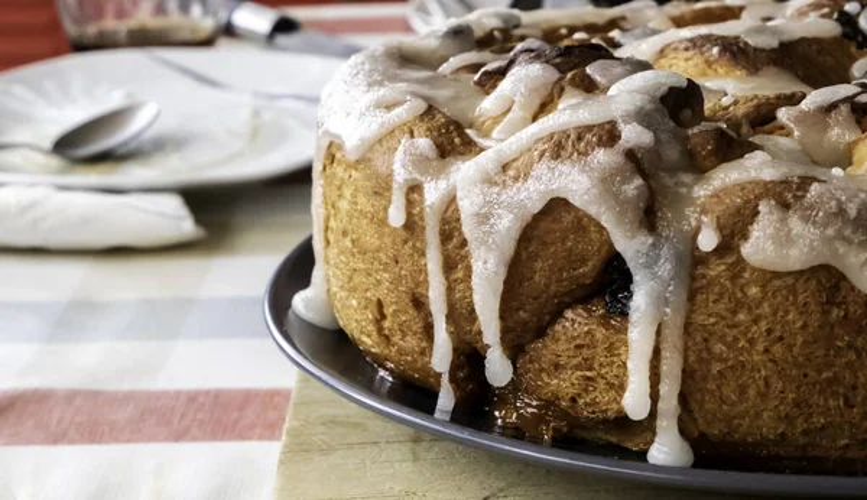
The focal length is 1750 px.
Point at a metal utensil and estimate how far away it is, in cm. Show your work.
Pixel: (223, 85)
Edge pixels: (145, 54), (318, 101)
Size in pixels = √((318 - 145)² + (101 - 54)²) = 179 px
Physical size ≈ 9.5 cm
Depth = focal length × physical size / size in pixels = 1750 × 9.5 / 179 = 92.9 cm
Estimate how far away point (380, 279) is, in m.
0.570
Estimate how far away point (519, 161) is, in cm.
53.1
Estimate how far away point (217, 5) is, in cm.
105.2
